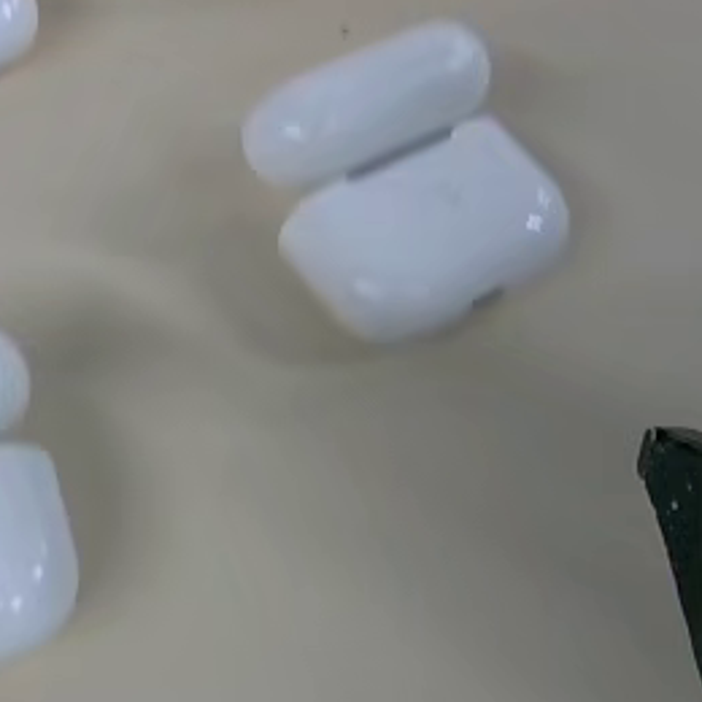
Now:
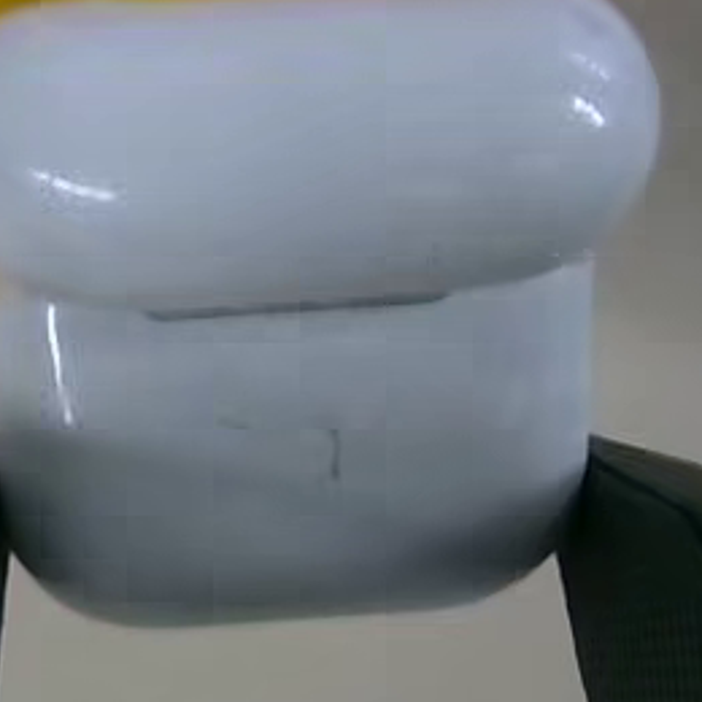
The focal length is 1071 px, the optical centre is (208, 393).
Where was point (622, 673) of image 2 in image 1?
on the gripper
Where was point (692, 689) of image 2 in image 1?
on the gripper
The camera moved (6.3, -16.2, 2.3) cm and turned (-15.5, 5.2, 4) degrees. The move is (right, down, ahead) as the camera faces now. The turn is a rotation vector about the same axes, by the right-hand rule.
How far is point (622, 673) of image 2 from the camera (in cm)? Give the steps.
In image 1: it moves with the camera, so can't triangulate
Depth ~ 8.1 cm
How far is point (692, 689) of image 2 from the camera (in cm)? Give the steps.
In image 1: it moves with the camera, so can't triangulate
Depth ~ 7.0 cm
